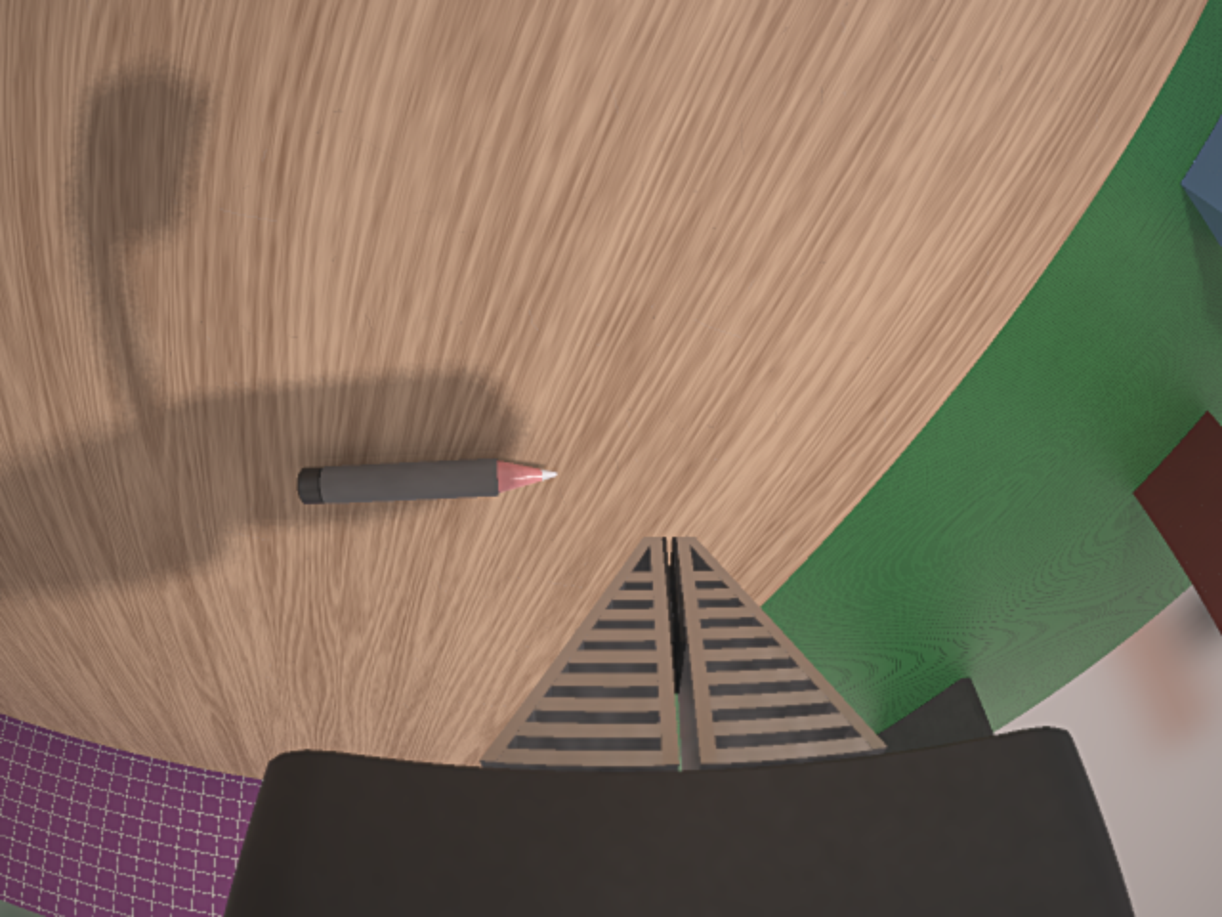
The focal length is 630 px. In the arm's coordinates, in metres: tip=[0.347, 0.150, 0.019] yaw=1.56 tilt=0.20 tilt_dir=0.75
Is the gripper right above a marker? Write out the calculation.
Marker: at (413, 480)
Where the gripper would land: (609, 321)
Gap right in the picture ≈ -0.074 m
Gap up in the picture ≈ -0.051 m
Picture right, in the arm's axes = (cos(yaw), sin(yaw)) = (cos(1.56), sin(1.56)) = (0.011, 1.000)
Picture up, in the arm's axes = (-sin(yaw), cos(yaw)) = (-1.000, 0.011)
Move = gap right × picture right + gap up × picture up = -0.074 × (0.011, 1.000) + (-0.051) × (-1.000, 0.011) = (0.050, -0.075) m
Goal = tip + move = (0.347, 0.150) + (0.050, -0.075) = (0.397, 0.075) m
Length of the move = √(0.050² + (-0.075)²) = 0.090 m
Lined up (within 0.02 m)? 0.090 ≥ 0.02, so no
